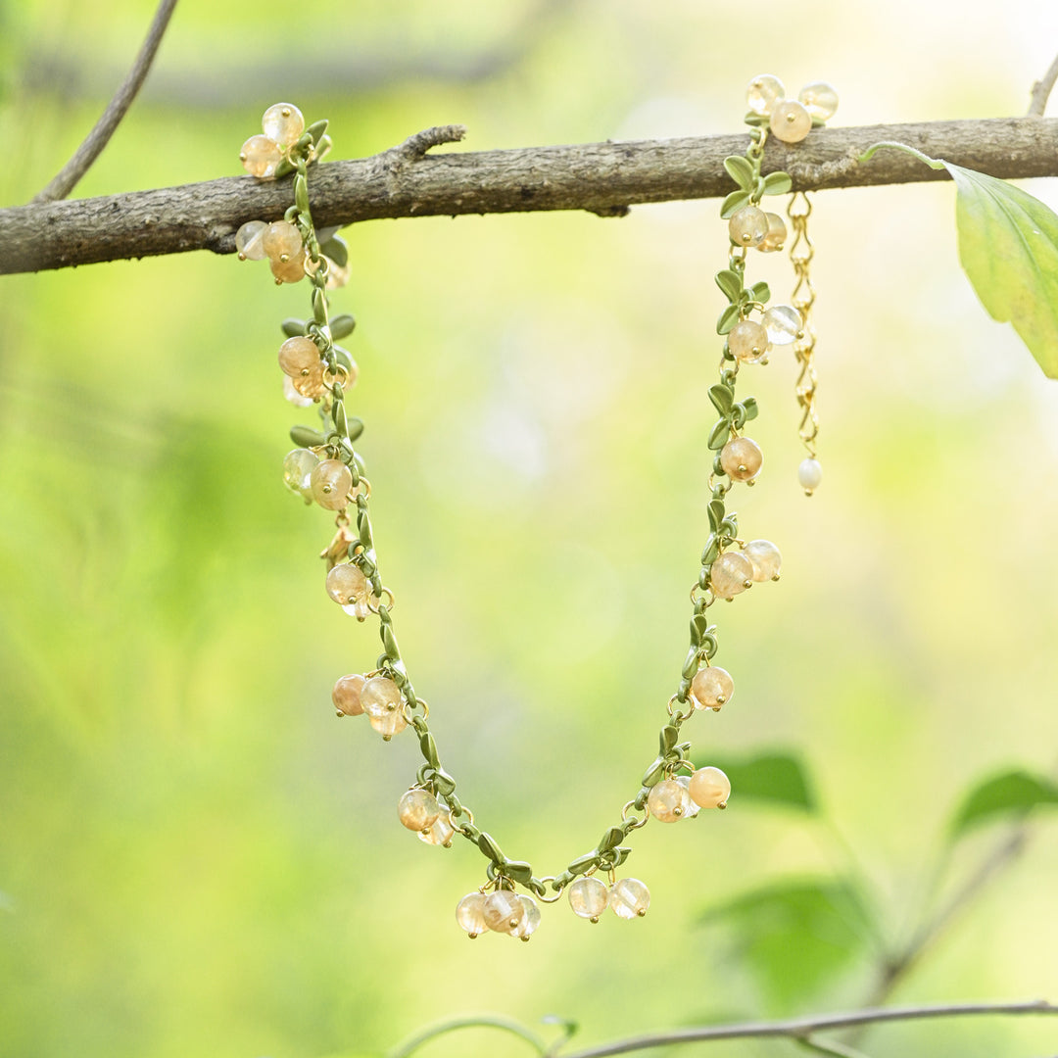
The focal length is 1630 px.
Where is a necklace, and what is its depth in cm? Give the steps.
Position in the image: (718, 557)
Edge pixels: (528, 938), (750, 81)
Span in the image = √((750 - 528)² + (938 - 81)²) = 885 px
True span ≈ 17.6 cm
Distance from the camera = focal length × true span / span in the image = 1630 × 17.6 / 885 = 32.4 cm
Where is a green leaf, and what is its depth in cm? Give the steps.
Position in the image: (794, 936)
Edge pixels: (703, 923), (873, 927)
Span in the image = √((873 - 703)² + (927 - 923)²) = 170 px
True span ≈ 4.5 cm
Distance from the camera = focal length × true span / span in the image = 1630 × 4.5 / 170 = 43.1 cm
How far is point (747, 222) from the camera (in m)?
0.31
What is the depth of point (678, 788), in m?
0.33
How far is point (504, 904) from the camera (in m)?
0.32
